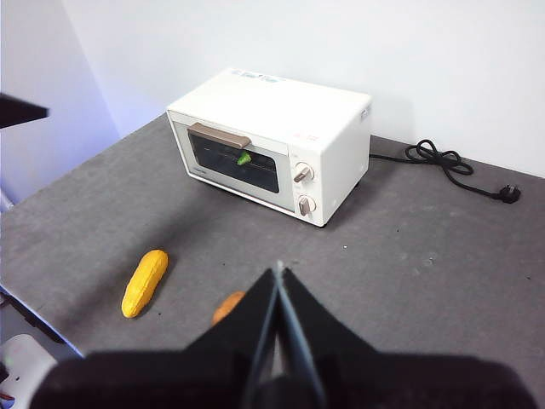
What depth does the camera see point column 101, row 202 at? roughly 885 mm
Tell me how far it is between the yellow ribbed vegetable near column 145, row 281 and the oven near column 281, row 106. roughly 401 mm
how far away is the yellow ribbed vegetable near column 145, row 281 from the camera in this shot roughly 664 mm
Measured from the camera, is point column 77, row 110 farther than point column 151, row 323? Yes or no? yes
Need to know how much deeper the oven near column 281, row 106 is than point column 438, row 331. roughly 140 mm
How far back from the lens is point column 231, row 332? roughly 87 mm
